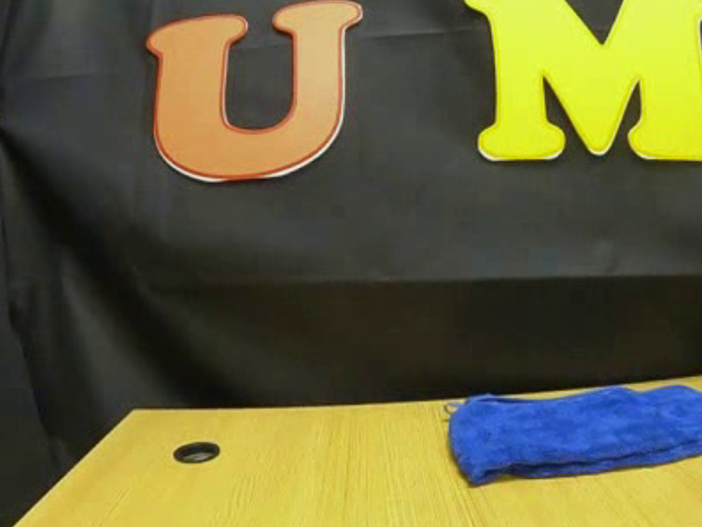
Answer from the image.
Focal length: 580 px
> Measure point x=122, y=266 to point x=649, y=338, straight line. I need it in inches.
about 28.0 inches
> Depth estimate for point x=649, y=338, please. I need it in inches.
about 26.3 inches
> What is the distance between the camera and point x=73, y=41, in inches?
about 28.7 inches
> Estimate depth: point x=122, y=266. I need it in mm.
about 721 millimeters
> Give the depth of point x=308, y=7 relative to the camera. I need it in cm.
about 72.6 centimeters
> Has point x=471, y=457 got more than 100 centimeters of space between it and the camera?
nope
